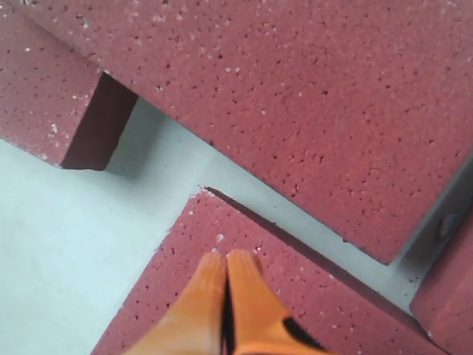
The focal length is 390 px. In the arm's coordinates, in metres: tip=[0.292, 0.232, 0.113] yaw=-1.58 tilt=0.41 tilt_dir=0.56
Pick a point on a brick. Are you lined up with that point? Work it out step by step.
Brick: at (345, 315)
Going straight down, the gripper lands at: (261, 239)
Error right in the image: about 0.040 m
Error up in the image: about -0.034 m
Image right, in the arm's axes = (cos(yaw), sin(yaw)) = (cos(-1.58), sin(-1.58)) = (-0.009, -1.000)
Image up, in the arm's axes = (-sin(yaw), cos(yaw)) = (1.000, -0.009)
Move = error right * image right + error up * image up = 0.040 * (-0.009, -1.000) + (-0.034) * (1.000, -0.009) = (-0.034, -0.040) m
Goal = tip + move = (0.292, 0.232) + (-0.034, -0.040) = (0.258, 0.192) m
Distance to move = sqrt((-0.034)^2 + (-0.040)^2) = 0.052 m
Lined up (within 0.02 m)? 0.052 >= 0.02, so no
